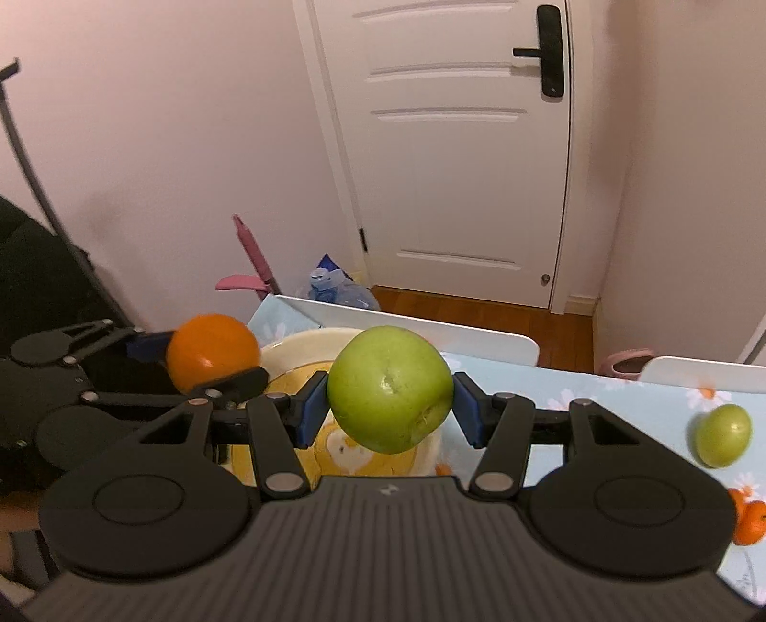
Carrying the green apple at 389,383 to the orange fruit at 214,346 means a horizontal move to the left in the frame.
In terms of distance from the viewer, the orange fruit at 214,346 is, compared with the green apple, farther.
